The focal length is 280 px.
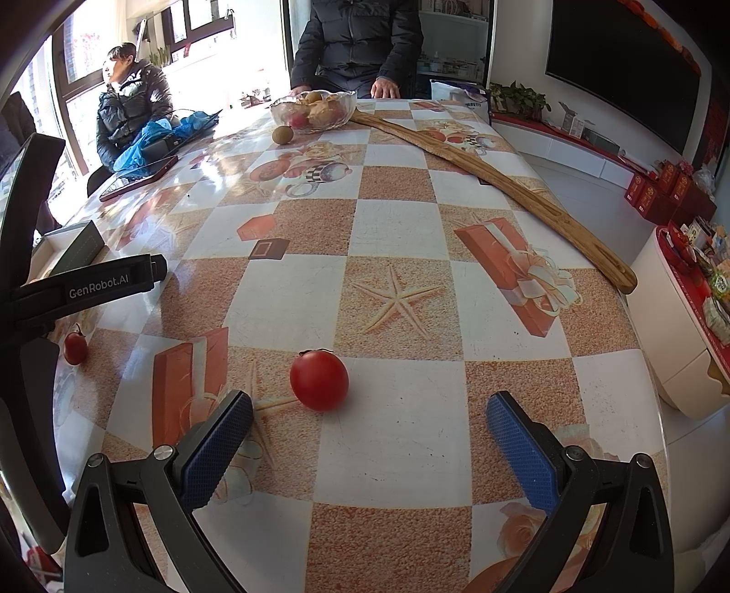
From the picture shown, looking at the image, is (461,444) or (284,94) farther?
(284,94)

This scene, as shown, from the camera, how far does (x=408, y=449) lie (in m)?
0.101

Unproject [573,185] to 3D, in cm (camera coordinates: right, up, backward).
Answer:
(137.6, 84.6, -137.8)

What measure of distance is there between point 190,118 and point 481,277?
0.577 metres

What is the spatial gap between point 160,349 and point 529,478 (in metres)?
0.183

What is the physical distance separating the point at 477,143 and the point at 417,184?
0.153 m

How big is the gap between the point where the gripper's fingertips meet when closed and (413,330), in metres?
0.035

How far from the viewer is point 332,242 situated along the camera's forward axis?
174 mm

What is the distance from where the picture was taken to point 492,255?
0.544ft

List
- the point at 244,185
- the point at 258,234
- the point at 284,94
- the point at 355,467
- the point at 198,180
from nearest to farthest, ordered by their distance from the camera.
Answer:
the point at 355,467, the point at 258,234, the point at 244,185, the point at 198,180, the point at 284,94

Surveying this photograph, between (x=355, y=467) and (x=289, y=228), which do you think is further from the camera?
(x=289, y=228)

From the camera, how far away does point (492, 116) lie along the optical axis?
1333mm

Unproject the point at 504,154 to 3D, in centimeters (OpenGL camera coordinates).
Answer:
(15.9, 18.4, -26.4)

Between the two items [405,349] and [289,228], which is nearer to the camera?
[405,349]

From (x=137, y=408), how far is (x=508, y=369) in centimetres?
19.2

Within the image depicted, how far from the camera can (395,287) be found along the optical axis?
0.151 m

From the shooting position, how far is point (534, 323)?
0.134m

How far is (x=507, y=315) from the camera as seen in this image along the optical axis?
0.138m

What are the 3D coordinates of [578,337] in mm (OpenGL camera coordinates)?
(118, -14, -126)

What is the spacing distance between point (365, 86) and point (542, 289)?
3.774ft

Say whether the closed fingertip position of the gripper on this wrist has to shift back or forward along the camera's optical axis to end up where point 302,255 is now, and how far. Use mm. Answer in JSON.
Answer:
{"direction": "forward", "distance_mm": 38}

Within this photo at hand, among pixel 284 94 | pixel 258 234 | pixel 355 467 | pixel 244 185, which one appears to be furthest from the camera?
pixel 284 94

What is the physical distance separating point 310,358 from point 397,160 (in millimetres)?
227

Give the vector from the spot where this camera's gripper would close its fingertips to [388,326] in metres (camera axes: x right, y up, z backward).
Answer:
(0.009, 0.029, -0.007)

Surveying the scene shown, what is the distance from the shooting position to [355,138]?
29.6 centimetres

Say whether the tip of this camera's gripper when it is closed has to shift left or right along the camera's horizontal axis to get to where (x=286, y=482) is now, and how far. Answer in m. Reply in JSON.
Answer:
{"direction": "left", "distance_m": 0.033}

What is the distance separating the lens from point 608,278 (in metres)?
0.142
